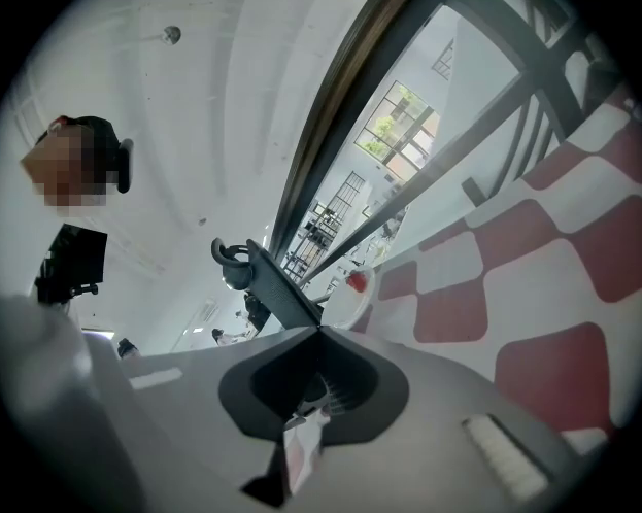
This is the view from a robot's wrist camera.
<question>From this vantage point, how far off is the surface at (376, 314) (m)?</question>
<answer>0.258 m.</answer>
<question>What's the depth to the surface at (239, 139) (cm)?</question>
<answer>I'd say 290.2 cm.</answer>
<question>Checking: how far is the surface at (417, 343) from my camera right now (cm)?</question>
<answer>Approximately 15.4 cm.</answer>
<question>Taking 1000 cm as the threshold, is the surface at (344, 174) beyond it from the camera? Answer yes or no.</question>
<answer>No.</answer>
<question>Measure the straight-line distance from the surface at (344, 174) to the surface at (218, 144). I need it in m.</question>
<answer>Close to 4.862 m.</answer>
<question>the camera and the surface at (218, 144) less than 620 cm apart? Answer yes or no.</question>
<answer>Yes.</answer>
